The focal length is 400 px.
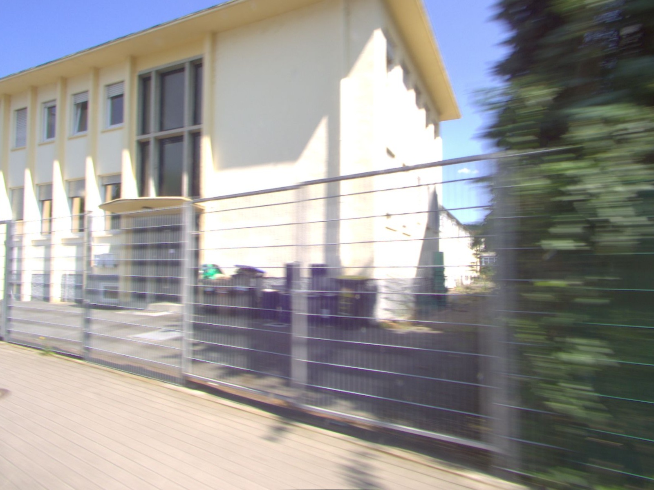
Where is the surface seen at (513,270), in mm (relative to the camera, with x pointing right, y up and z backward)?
(1241, -164, -2665)

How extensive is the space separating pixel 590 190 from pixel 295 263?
22.6 ft

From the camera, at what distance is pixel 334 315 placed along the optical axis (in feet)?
27.4

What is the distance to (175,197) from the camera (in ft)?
37.1

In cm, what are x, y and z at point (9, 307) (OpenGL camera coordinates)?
(-558, -107, -708)

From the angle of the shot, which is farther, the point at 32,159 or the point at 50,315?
the point at 32,159

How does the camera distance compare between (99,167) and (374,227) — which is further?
(99,167)

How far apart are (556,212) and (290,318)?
650cm

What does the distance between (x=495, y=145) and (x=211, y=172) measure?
323 inches

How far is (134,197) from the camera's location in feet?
32.8

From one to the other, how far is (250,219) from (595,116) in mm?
8149

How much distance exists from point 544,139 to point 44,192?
15428mm

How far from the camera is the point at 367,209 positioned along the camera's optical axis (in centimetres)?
867

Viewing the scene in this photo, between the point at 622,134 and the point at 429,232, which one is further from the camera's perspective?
the point at 429,232

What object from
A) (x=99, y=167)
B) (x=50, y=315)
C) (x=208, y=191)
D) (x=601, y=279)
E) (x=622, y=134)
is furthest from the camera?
(x=99, y=167)

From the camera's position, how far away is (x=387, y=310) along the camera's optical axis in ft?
29.7

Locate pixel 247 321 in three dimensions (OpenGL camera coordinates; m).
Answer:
(-1.74, -1.62, -8.82)

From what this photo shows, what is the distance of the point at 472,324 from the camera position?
30.1 feet

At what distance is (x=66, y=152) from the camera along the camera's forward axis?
13.3m

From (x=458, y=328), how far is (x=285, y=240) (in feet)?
14.1

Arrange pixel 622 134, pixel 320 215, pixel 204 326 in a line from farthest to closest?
pixel 320 215 > pixel 204 326 > pixel 622 134

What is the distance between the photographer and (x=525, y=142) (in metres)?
3.45

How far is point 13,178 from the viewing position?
14.5m
